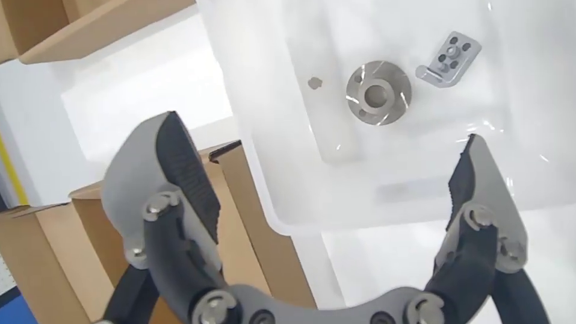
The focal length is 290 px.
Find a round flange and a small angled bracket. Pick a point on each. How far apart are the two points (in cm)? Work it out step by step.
Round flange: pixel (377, 93), depth ~ 24.3 cm
Small angled bracket: pixel (449, 58), depth ~ 22.5 cm
Gap in the image plane ~ 5.9 cm
Depth gap = 24.3 - 22.5 = 1.8 cm
Straight-line distance = sqrt(gap in the image plane**2 + depth gap**2) = sqrt(5.9**2 + 1.8**2) = 6.2 cm
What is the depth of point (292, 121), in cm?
26.6
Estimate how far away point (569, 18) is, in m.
0.20
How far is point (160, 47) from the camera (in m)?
0.30
